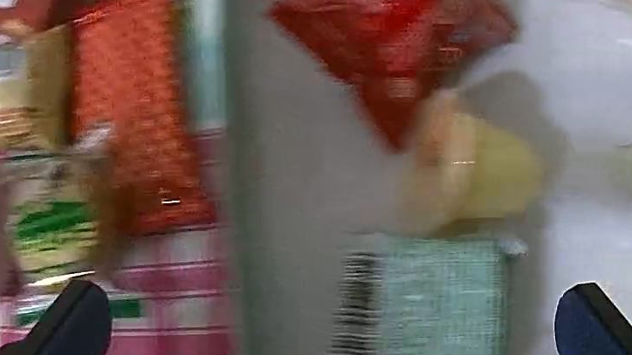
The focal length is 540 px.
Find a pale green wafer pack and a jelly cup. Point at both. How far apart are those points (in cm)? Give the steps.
Pale green wafer pack: at (429, 320), depth: about 15.4 cm
Jelly cup: at (472, 172), depth: about 16.0 cm
Difference across the image: about 4.7 cm
Depth difference = 16.0 - 15.4 = 0.6 cm
Total distance = sqrt(difference across the image^2 + depth difference^2) = sqrt(4.7^2 + 0.6^2) = 4.7 cm
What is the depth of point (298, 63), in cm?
22.4
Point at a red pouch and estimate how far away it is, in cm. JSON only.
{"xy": [398, 37], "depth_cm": 17.5}
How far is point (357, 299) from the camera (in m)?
0.160
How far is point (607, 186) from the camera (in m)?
0.185
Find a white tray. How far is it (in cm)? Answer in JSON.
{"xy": [580, 51], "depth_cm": 20.7}
